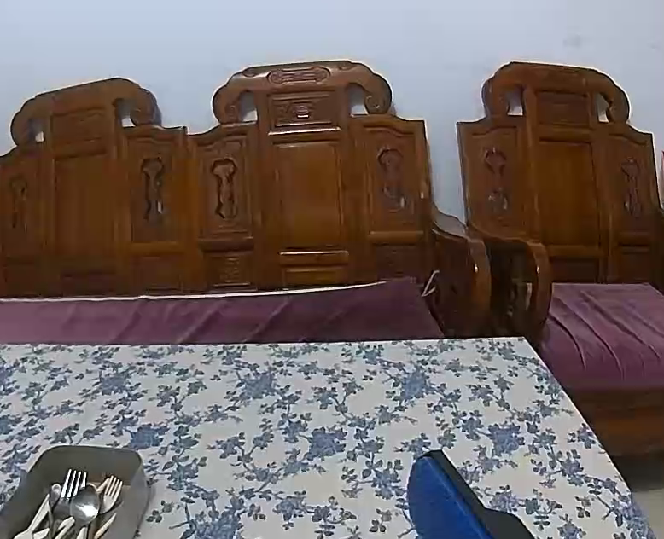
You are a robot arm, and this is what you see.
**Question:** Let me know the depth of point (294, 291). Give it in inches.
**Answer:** Close to 57.7 in.

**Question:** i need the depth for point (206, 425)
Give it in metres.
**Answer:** The camera is 0.653 m from point (206, 425).

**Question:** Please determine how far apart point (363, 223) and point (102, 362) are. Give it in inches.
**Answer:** About 34.8 in, straight-line.

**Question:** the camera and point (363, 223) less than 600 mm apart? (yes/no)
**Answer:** No

